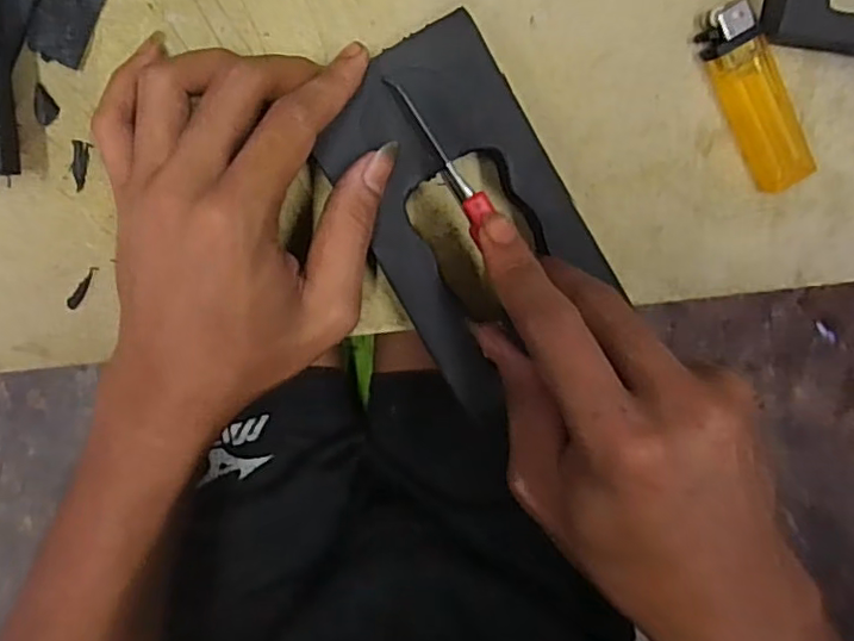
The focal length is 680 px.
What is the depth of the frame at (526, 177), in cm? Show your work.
Opposite edges: (327, 125), (501, 410)
Physical size ≈ 13.1 cm
Apparent size = √((501 − 327)² + (410 − 125)²) = 334 px
Depth = focal length × physical size ÷ apparent size = 680 × 13.1 ÷ 334 = 26.7 cm
